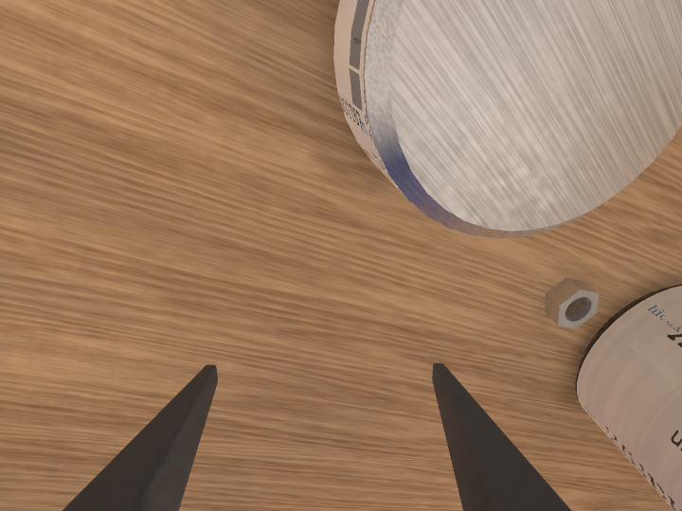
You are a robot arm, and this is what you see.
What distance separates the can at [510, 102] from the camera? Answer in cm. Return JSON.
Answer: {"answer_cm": 10.2}
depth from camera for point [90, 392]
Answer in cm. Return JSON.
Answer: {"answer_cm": 15.4}
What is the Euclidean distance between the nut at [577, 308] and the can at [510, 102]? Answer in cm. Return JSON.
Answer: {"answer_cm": 11.2}
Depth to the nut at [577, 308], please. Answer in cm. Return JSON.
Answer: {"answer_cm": 18.4}
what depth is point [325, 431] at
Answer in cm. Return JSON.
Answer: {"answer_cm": 18.9}
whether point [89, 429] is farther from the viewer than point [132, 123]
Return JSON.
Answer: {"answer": true}
